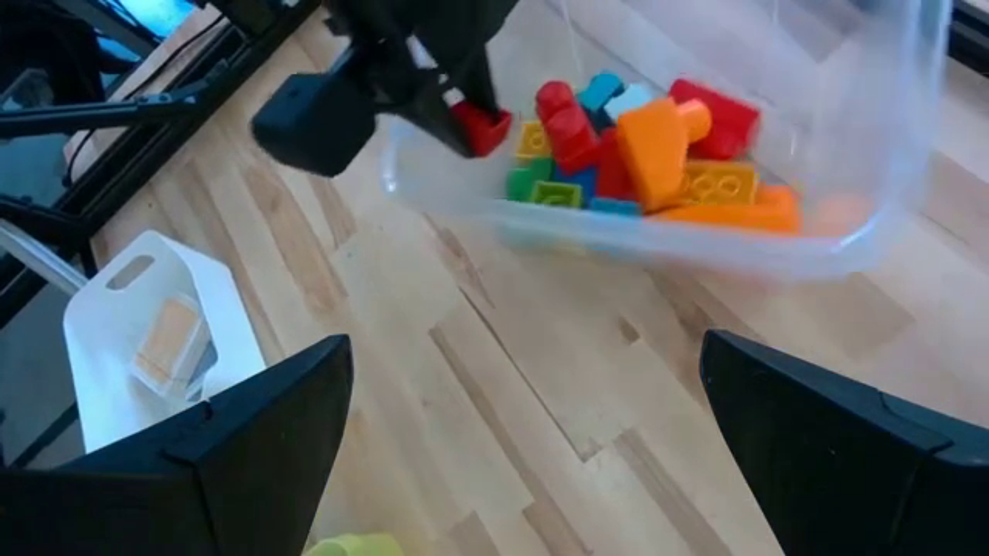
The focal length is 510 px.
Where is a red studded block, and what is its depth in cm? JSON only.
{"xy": [615, 187], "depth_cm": 34.7}
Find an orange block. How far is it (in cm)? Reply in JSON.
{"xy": [660, 125], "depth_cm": 32.4}
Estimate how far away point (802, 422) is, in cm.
7.8
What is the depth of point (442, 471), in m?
0.387
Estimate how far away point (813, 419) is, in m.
0.075
